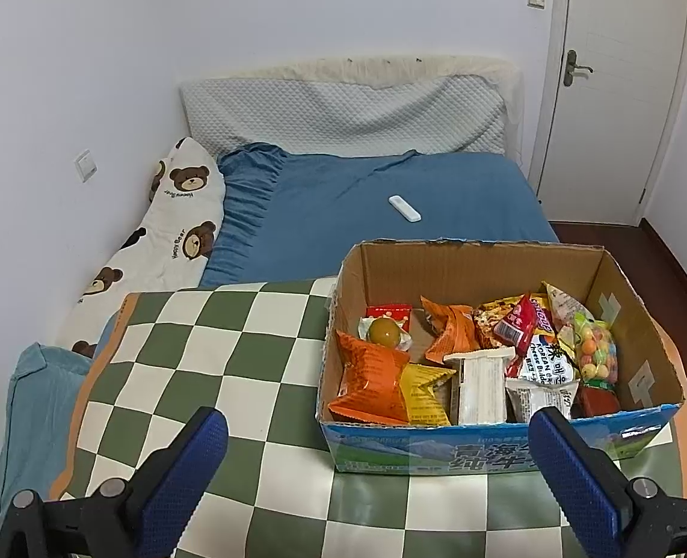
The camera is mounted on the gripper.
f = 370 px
### If I'm looking through this camera, how far away is the bed at 374,188?
1.376 meters

### What's the distance to the point at 195,332 from the camera position?
0.489 meters

### Given the white remote at 404,207 and the checkered tablecloth at 266,374, return the one closer to the camera.
the checkered tablecloth

### How far is the point at 495,319 from where the picture was taken?
0.418 meters

### In this picture, how far from the camera is the point at 553,18?
1.133 meters

### how far is the point at 495,319 from the white remote at 404,207 in real life
0.907 meters

### Do you think the point at 591,474 or the point at 389,180 is closer to the camera?
the point at 591,474

### please estimate depth for the point at 94,147
0.975 meters

